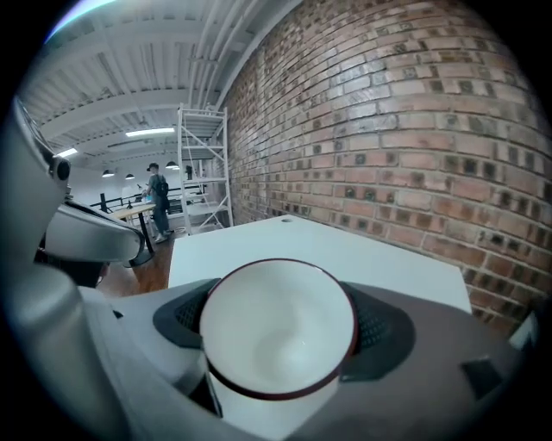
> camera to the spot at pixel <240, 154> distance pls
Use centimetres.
129.2 cm
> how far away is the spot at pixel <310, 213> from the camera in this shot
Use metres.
0.662 m
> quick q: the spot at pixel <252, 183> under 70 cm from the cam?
No
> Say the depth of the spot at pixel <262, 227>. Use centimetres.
58.1 cm
